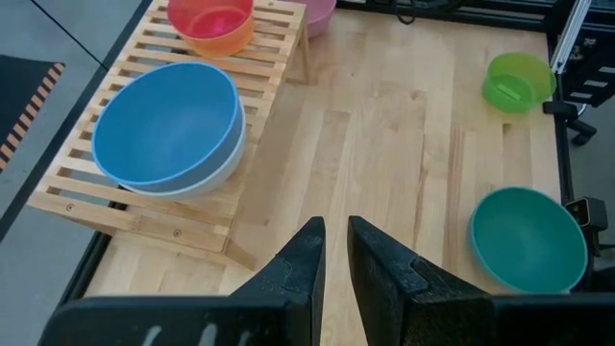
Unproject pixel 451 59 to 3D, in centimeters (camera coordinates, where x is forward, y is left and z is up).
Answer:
(64.6, -29.5, 24.4)

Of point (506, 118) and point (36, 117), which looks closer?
point (506, 118)

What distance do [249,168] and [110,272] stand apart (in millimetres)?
321

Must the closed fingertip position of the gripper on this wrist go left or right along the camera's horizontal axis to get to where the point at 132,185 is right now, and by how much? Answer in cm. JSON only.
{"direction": "left", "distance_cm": 16.7}

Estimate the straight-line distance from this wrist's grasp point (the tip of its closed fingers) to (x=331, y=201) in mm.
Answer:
423

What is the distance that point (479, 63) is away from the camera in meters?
0.638

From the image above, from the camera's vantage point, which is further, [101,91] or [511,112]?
[511,112]

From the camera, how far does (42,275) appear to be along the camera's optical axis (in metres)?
1.360

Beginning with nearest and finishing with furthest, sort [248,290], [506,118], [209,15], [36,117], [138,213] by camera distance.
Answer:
[248,290] → [138,213] → [209,15] → [506,118] → [36,117]

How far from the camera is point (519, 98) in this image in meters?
0.599

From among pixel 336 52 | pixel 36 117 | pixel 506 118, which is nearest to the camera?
pixel 506 118

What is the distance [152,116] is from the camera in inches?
13.90

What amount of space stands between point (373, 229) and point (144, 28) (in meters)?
0.541

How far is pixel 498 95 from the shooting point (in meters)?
0.580

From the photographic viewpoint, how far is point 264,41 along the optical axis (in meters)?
0.460

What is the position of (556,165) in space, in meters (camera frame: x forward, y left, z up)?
(0.540, -0.433, 0.018)

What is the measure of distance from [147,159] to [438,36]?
2.088 ft

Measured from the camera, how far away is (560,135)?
564mm

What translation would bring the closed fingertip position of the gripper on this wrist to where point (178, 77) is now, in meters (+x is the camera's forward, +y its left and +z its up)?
(0.236, 0.157, 0.129)

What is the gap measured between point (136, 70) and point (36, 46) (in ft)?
7.392

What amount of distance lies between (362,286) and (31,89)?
7.889 feet

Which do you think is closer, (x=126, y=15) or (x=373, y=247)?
(x=373, y=247)

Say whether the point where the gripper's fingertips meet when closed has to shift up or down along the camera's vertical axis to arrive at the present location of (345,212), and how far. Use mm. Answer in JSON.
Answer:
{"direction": "down", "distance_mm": 43}

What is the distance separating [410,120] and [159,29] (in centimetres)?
45.8

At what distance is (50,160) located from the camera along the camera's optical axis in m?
1.622

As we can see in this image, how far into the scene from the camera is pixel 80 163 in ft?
1.274

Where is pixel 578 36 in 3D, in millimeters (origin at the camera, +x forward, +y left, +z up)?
(637, -554, 289)
